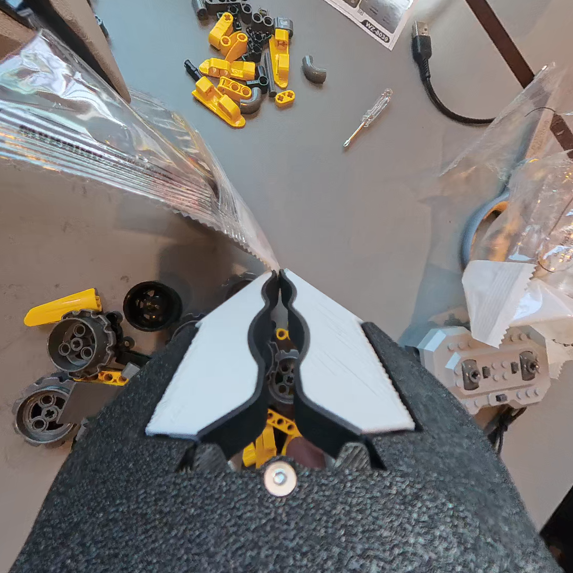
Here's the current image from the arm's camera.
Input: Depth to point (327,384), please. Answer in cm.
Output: 7.4 centimetres
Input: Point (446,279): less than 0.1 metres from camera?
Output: No
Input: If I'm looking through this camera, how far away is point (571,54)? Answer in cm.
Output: 28.6 centimetres
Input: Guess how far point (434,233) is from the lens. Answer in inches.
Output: 9.3 inches
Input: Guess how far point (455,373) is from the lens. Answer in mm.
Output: 185 millimetres
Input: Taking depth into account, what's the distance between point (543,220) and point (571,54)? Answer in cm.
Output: 25.6 centimetres
